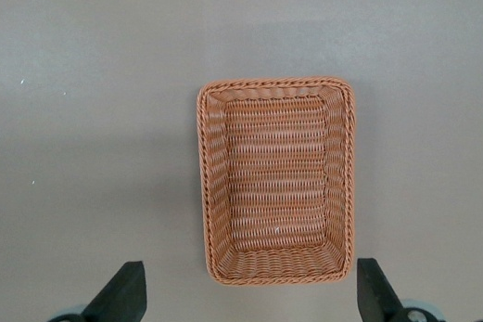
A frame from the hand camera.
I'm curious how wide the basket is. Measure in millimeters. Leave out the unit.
246
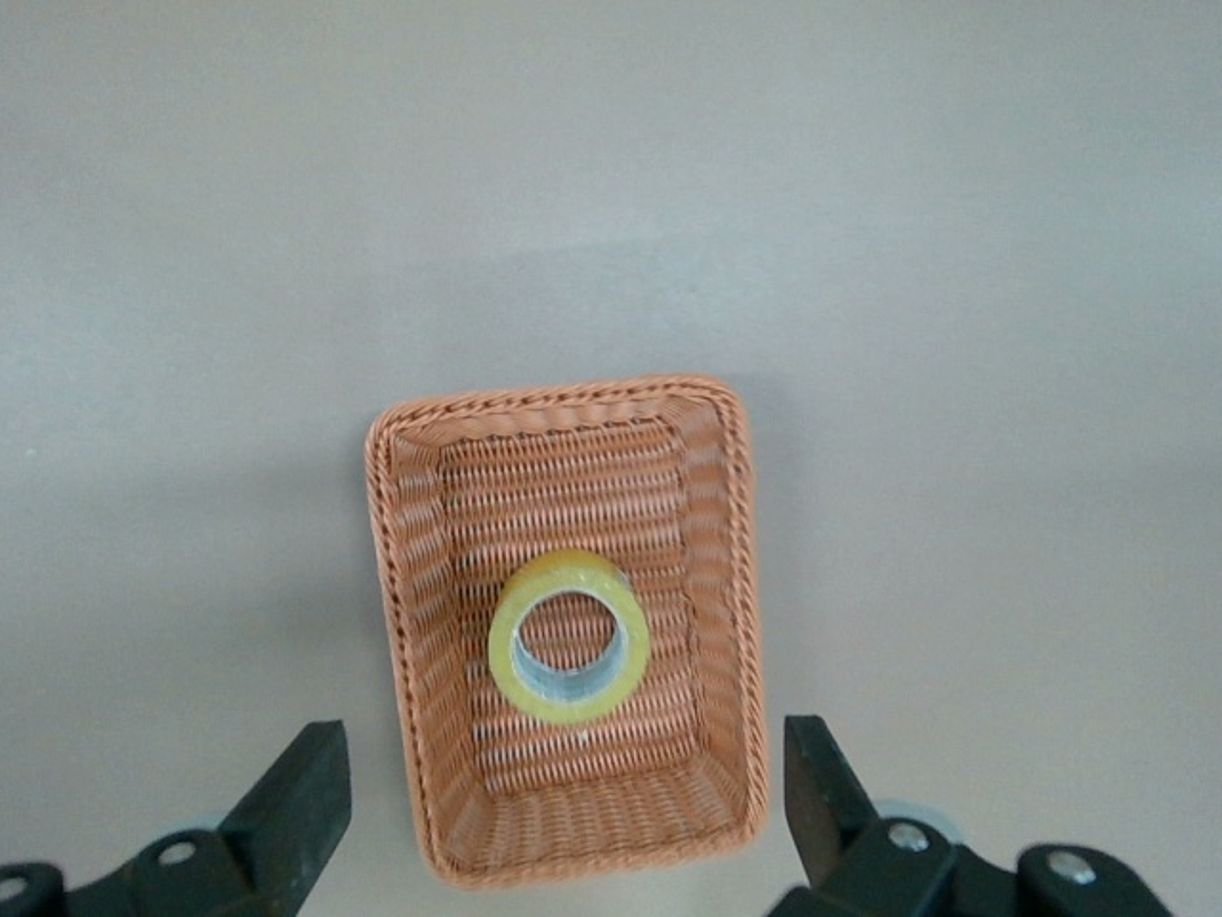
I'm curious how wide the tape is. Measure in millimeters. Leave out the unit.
111
